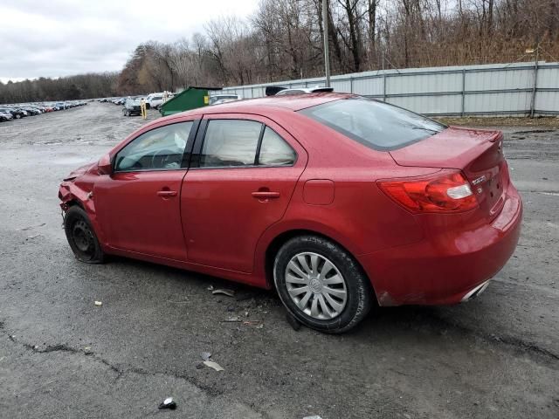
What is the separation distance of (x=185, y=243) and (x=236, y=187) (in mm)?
799

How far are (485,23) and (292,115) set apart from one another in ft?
84.3

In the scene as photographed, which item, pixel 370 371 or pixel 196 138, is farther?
pixel 196 138

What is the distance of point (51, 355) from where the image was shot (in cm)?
333

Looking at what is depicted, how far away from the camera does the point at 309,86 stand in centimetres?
2677

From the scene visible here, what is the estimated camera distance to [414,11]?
29125 millimetres

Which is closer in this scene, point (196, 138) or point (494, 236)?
point (494, 236)

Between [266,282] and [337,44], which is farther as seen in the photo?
[337,44]

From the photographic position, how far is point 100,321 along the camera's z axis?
12.4ft

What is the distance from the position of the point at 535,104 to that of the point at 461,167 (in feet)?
57.2

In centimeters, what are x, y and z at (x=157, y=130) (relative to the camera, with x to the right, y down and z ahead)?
(-108, -70, 419)

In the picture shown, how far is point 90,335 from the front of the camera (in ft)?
11.7

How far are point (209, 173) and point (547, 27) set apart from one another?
23.2 m

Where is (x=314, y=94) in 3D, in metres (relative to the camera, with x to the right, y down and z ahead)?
(0.30, -0.98, 4.05)

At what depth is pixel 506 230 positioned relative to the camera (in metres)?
2.99

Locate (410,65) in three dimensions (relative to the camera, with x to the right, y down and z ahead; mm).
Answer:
(6967, -7666, 25234)

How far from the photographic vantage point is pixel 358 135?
319 centimetres

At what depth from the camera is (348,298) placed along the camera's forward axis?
3076 millimetres

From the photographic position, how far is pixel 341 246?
3.01 metres

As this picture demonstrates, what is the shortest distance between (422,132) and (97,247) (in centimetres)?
340

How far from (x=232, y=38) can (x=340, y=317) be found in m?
65.9

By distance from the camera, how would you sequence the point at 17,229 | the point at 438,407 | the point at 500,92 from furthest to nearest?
the point at 500,92 → the point at 17,229 → the point at 438,407

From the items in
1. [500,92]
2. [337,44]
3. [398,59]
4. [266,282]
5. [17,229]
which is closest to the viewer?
[266,282]
